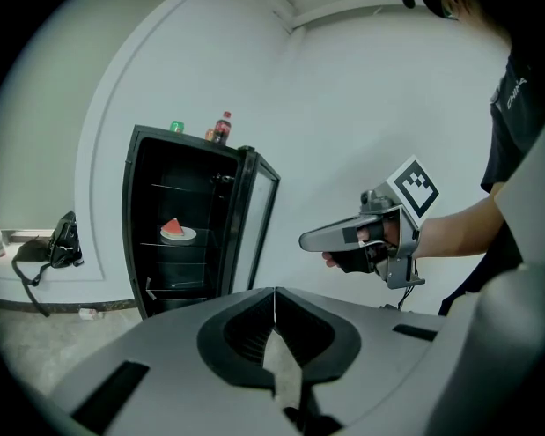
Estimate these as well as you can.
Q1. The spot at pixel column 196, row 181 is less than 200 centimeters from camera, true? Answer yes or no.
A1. Yes

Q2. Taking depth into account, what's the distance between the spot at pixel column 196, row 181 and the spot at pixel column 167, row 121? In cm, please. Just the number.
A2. 36.1

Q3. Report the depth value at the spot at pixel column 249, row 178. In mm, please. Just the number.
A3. 427

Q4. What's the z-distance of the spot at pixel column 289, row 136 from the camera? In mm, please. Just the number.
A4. 777

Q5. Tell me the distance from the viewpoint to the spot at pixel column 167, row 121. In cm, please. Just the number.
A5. 48.9

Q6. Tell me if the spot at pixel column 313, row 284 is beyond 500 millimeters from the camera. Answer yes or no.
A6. Yes

